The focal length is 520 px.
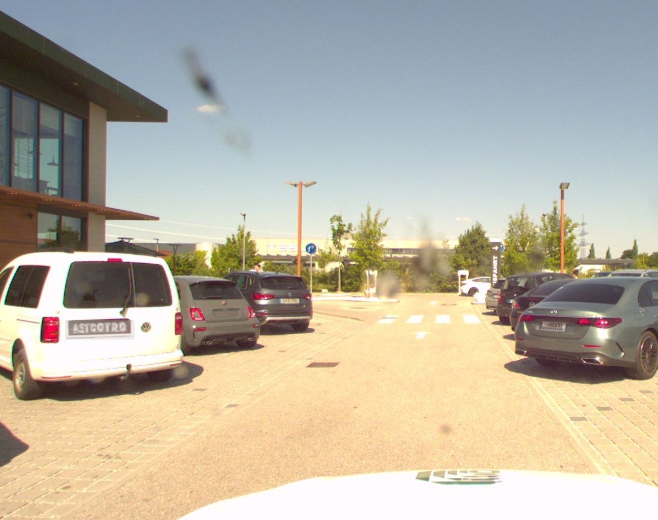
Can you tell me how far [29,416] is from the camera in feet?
21.6

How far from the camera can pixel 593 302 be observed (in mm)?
6785

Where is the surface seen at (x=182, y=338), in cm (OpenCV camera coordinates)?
(-192, 109, 788)

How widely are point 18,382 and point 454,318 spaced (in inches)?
506

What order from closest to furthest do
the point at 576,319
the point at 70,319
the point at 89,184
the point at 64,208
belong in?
the point at 576,319 → the point at 70,319 → the point at 64,208 → the point at 89,184

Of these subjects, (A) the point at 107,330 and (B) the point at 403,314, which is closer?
(A) the point at 107,330

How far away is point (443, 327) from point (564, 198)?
555 inches

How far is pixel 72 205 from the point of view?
2258 cm

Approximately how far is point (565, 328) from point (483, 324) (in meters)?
8.65

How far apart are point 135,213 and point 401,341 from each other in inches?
690

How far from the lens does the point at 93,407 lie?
6.77m

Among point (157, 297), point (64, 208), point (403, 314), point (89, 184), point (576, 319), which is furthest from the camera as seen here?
point (89, 184)

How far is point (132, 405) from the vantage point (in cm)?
670

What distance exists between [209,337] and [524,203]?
67.2 ft

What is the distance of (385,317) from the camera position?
19.6m

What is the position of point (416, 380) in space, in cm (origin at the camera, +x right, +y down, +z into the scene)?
(132, 174, 744)

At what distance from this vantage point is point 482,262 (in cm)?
4239

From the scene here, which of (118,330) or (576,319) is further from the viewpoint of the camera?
(118,330)

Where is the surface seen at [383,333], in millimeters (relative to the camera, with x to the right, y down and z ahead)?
(1534, 1936, 13772)

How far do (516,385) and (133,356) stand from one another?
5.01 m

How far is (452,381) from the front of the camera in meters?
7.22

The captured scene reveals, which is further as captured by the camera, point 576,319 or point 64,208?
point 64,208

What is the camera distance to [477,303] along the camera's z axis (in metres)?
22.8
